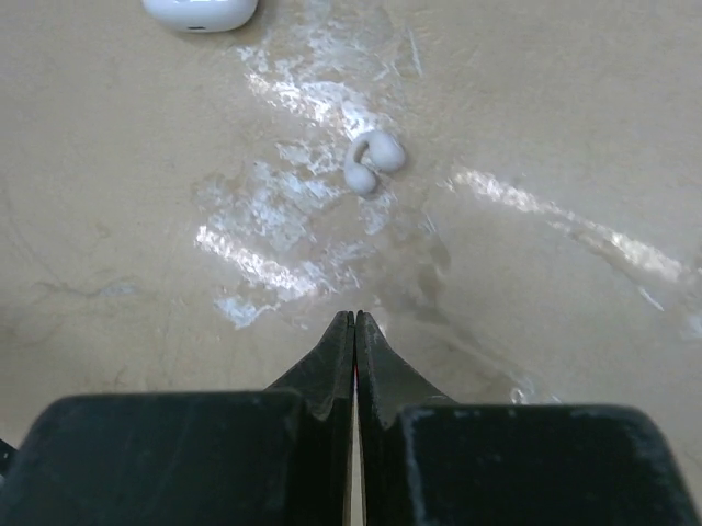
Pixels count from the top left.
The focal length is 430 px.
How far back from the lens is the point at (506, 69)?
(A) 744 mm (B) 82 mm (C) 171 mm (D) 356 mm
C
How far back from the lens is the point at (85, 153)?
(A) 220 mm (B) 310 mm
A
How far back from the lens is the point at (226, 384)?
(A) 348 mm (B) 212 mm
B
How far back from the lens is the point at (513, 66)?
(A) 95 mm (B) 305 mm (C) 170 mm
C
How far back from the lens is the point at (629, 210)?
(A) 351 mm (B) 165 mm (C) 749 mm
B
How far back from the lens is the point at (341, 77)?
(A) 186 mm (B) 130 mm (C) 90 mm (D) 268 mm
A
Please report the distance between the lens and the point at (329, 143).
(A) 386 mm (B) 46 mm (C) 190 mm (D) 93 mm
C
